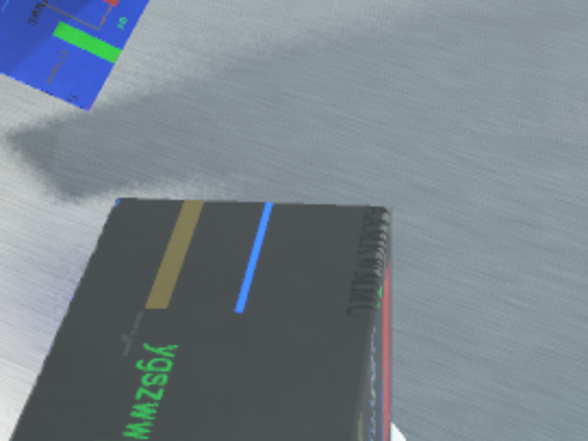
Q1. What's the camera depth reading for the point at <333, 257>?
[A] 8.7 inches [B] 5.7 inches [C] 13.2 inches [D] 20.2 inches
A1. C

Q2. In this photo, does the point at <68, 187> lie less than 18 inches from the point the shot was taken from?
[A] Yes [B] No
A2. B

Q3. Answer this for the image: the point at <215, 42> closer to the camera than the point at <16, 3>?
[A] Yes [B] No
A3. B

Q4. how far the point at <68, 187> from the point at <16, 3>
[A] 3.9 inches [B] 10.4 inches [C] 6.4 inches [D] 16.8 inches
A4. A

